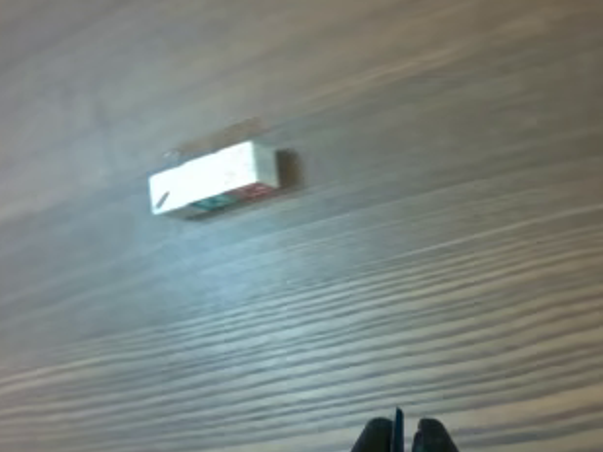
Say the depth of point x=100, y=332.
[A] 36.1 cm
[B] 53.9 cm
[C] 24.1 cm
B
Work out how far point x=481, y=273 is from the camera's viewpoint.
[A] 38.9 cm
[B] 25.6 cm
A
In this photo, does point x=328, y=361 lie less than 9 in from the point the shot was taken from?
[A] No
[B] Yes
A
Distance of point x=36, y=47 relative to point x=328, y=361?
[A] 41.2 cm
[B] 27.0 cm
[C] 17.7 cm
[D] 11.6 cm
A
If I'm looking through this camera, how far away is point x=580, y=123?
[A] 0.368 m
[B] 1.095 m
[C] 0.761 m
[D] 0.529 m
A
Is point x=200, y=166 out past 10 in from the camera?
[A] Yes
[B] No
A
